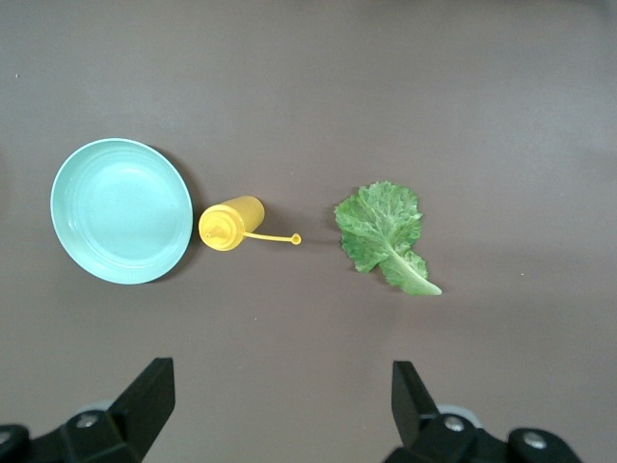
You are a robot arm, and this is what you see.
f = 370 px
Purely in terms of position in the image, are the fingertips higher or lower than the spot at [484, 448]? Higher
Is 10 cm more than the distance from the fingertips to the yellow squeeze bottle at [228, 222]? No
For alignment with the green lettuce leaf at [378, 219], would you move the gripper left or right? right
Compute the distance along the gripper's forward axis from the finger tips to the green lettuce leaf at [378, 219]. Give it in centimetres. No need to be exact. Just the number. 33
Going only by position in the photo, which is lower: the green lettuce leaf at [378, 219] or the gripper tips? The gripper tips
